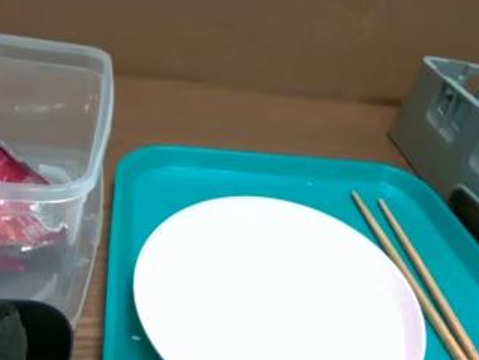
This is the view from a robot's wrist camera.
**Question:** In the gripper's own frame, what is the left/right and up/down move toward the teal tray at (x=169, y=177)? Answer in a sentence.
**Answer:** The in-plane displacement from the gripper axis to the teal tray at (x=169, y=177) amounts to 7.7 centimetres to the left and 12.9 centimetres down.

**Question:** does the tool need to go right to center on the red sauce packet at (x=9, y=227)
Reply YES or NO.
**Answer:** NO.

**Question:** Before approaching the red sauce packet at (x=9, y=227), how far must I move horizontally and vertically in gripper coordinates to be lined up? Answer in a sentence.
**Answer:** It's 11.5 centimetres to the left and 5.5 centimetres down.

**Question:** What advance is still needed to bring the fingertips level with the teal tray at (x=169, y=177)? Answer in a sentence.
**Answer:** The teal tray at (x=169, y=177) is 30.2 centimetres ahead.

